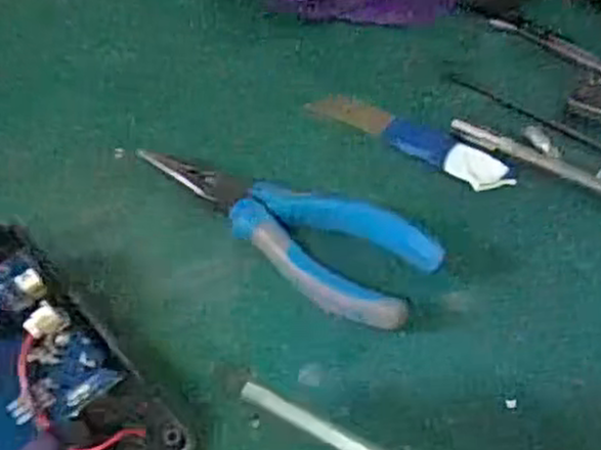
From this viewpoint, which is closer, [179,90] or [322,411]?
[322,411]

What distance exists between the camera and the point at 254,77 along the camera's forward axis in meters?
0.425

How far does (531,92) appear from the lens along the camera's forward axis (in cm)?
40.4

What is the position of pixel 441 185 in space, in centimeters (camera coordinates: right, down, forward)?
(6.8, -1.8, 37.7)

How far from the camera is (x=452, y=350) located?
0.317 metres

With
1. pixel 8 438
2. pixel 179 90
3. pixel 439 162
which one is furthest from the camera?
pixel 179 90

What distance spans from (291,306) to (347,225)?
0.044 meters

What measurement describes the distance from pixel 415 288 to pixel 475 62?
0.148 metres

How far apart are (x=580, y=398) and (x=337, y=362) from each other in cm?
9.6

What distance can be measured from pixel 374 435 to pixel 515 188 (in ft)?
0.472

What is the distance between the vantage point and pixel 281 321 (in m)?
0.333

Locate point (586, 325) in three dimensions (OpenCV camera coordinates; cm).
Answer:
(11.9, 4.2, 32.1)

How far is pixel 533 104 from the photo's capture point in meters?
0.400

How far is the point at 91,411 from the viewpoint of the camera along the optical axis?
0.287 meters

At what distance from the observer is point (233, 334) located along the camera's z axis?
0.328 metres

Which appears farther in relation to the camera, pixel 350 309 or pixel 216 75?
pixel 216 75

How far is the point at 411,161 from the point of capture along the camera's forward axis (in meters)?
0.386

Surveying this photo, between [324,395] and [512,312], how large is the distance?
8.9cm

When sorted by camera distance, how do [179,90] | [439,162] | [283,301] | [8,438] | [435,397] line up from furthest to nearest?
[179,90] > [439,162] > [283,301] > [435,397] > [8,438]

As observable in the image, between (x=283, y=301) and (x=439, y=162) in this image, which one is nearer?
(x=283, y=301)

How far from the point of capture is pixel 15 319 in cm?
30.1

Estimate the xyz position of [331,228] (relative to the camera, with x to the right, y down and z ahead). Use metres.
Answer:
(0.014, 0.002, 0.346)

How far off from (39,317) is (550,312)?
0.691 feet
